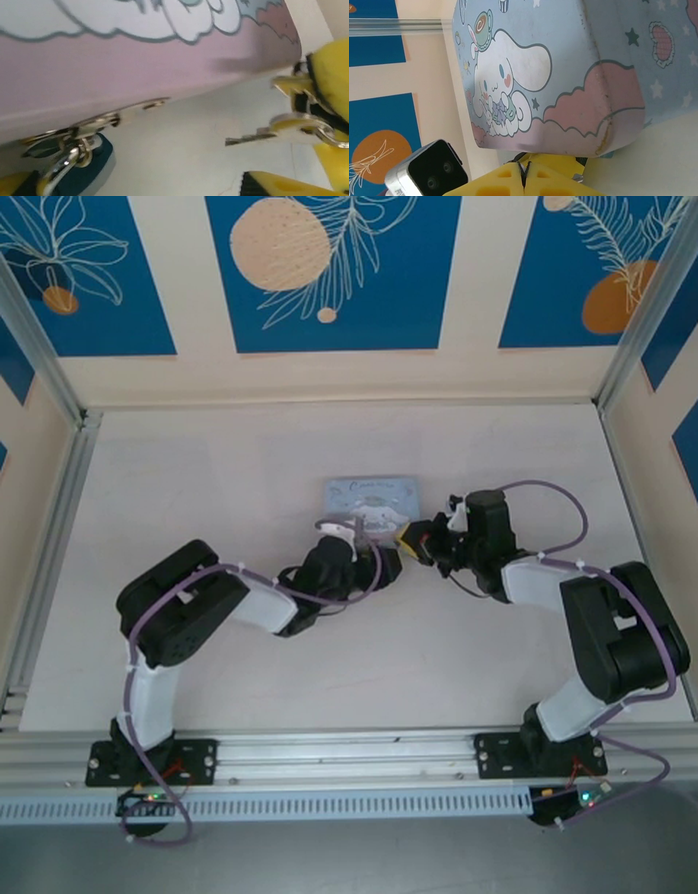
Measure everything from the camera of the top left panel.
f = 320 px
<question>For alignment with the small dark bluish-grey padlock at 81,173, what lateral step should the arm take?</question>
<answer>1.8 centimetres left.</answer>
